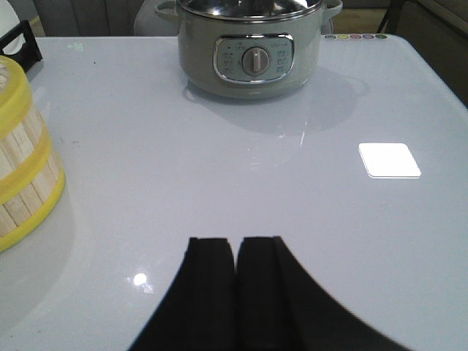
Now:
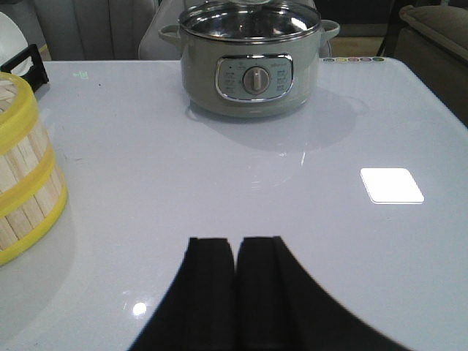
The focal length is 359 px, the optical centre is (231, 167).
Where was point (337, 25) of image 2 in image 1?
[340, 2]
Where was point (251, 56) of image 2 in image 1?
[251, 36]
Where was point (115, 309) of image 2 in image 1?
[115, 295]
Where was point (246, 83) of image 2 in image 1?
[245, 64]
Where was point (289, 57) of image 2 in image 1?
[290, 37]
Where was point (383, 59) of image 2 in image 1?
[386, 36]
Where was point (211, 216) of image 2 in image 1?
[210, 201]
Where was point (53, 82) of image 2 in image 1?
[46, 60]
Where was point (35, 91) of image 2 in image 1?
[28, 69]
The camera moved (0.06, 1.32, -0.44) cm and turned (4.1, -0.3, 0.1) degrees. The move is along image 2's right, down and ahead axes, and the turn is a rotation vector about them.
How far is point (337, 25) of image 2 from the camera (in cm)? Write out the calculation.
In image 1: (340, 2)
Lens distortion: small
Without the rotation = (340, 2) rotated by (-4.1, 0.3, -0.1) degrees = (339, 32)
Shift in y = 32 − 25 = 7 px, too small to triangulate
Depth ≈ 61.7 cm
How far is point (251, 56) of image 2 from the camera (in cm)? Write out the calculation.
In image 1: (251, 36)
Lens distortion: small
Without the rotation = (251, 36) rotated by (-4.1, 0.3, -0.1) degrees = (252, 64)
Shift in y = 64 − 56 = 8 px, too small to triangulate
Depth ≈ 52.8 cm
